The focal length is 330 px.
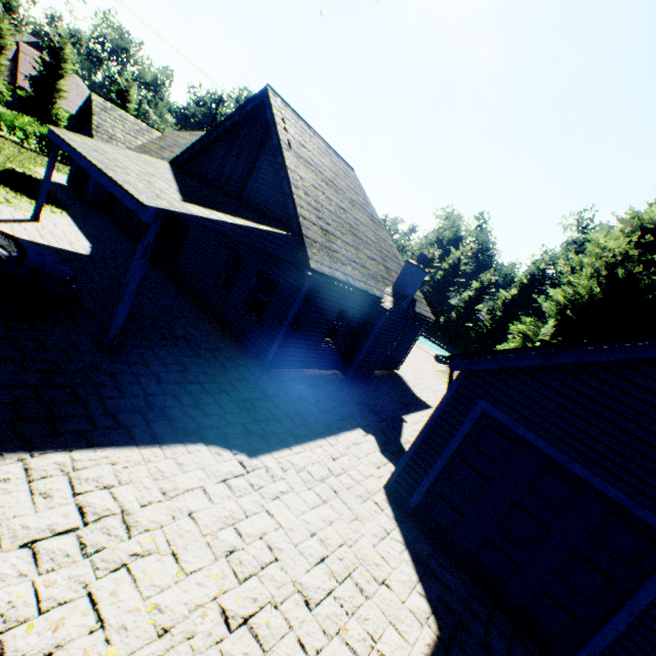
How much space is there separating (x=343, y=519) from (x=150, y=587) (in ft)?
11.1

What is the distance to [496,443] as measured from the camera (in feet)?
21.1

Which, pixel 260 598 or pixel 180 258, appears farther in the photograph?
pixel 180 258

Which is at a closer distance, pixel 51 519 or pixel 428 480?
pixel 51 519

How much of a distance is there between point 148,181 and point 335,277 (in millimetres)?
5521

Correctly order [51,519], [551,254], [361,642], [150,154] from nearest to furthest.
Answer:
[51,519]
[361,642]
[150,154]
[551,254]

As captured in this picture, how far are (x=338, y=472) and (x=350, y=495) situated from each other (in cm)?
63

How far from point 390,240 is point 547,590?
13.8 metres

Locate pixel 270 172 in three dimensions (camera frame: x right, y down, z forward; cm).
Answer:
(-196, -524, 1108)

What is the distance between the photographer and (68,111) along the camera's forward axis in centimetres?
3906

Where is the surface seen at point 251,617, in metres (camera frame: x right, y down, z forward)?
(-0.91, 3.44, 3.89)

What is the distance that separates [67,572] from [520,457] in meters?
6.93

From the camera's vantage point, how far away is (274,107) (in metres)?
10.7

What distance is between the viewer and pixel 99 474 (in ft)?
15.0

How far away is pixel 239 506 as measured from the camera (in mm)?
5203

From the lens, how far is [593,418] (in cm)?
560

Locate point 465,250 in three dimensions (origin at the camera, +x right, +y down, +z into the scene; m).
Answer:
(21.16, -11.88, 50.34)

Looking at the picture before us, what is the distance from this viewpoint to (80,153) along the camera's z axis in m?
8.81

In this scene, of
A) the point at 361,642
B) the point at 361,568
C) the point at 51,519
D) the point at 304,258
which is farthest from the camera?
the point at 304,258

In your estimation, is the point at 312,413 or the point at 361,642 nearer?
the point at 361,642

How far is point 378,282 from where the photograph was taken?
12.8 metres

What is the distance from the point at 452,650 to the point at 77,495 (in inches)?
223

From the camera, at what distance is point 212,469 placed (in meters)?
5.61
